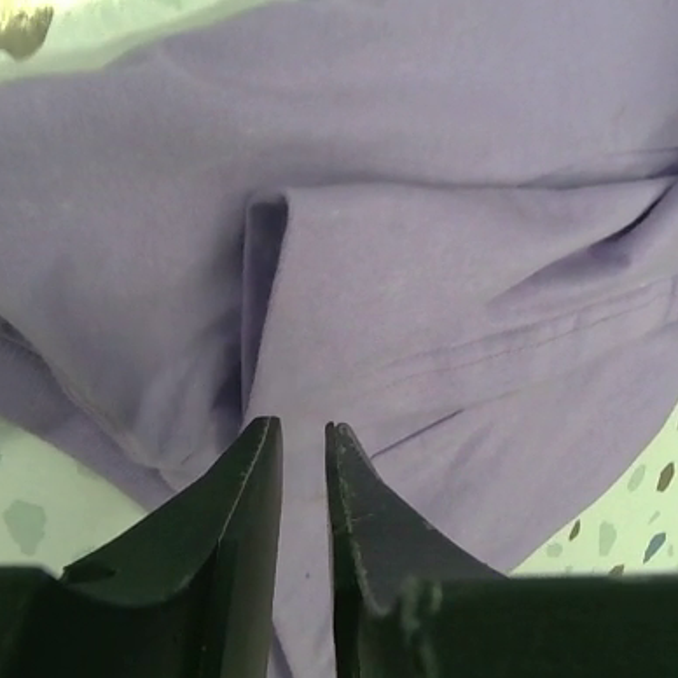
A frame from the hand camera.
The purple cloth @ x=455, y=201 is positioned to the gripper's right.
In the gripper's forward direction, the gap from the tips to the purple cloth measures 3 in.
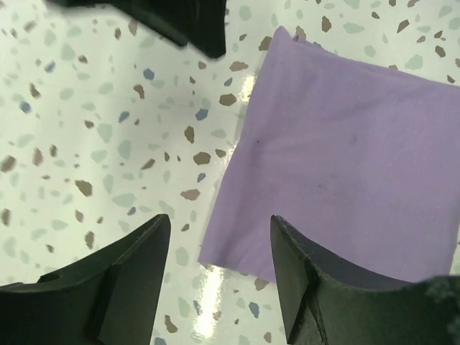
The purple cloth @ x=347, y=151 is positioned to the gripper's right.
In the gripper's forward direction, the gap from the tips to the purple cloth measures 5 in.
